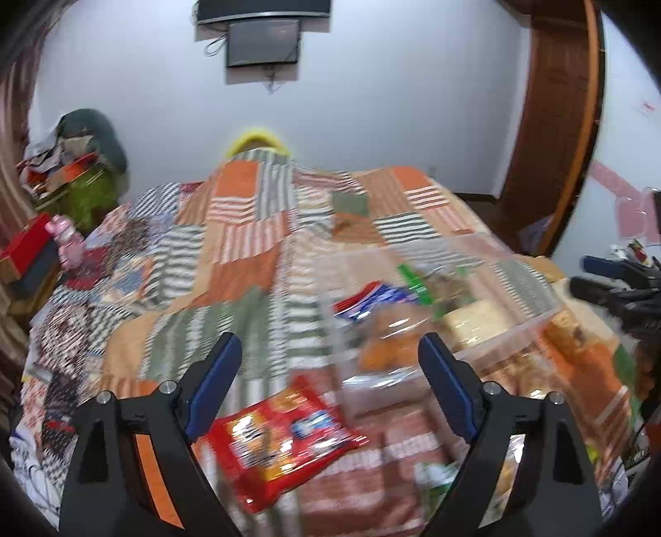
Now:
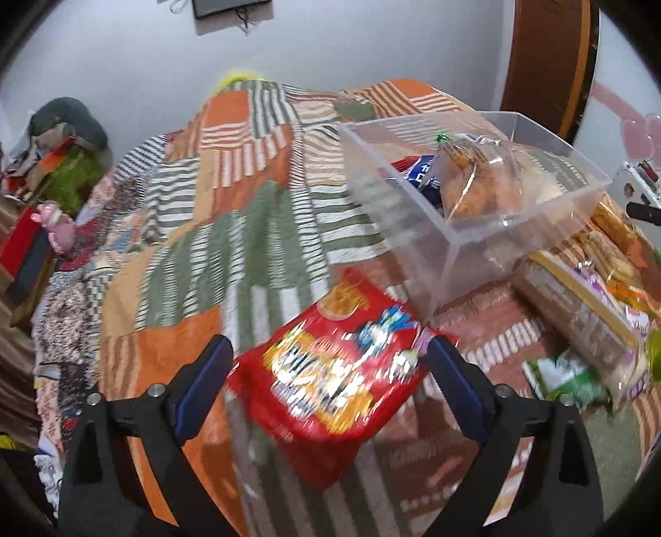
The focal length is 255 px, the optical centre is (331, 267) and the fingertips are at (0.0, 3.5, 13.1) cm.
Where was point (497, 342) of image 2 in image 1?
[400, 445]
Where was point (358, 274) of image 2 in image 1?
[305, 381]
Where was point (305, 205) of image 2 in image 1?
[280, 311]
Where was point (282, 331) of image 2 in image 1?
[244, 411]
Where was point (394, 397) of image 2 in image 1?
[310, 467]
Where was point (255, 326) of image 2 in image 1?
[227, 403]
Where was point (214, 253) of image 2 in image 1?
[205, 339]
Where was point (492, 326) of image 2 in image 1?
[399, 434]
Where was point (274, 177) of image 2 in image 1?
[261, 279]
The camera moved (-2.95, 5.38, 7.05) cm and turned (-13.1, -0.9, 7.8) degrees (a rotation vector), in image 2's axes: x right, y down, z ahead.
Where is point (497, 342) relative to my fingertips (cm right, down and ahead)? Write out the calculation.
Match in image 1: (400, 445)
Lens distortion: too large to triangulate
Depth by eye ≈ 13.7 cm
Right of the camera ≈ 11.0 cm
Down from the camera ≈ 5.0 cm
From the fingertips = (right, down, depth) − fingertips = (11.0, 5.0, 13.7) − (0.0, 3.5, 13.1) = (11.0, 1.5, 0.6) cm
Is that point where the fingertips would close? no
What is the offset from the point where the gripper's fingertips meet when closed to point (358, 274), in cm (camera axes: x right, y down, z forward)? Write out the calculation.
Match in image 1: (305, 381)
Lens distortion: too large to triangulate
Depth by eye ≈ 17.6 cm
Right of the camera = (x − centre x) × depth / focal length = (358 − 331) × 17.6 / 255 = 1.9 cm
Down from the camera = (y − centre y) × depth / focal length = (274 − 267) × 17.6 / 255 = 0.5 cm
From the fingertips = (right, down, depth) − fingertips = (1.9, 0.5, 17.6) − (0.0, 3.5, 13.1) = (1.9, -3.0, 4.5) cm
Is that point where the fingertips would close? no
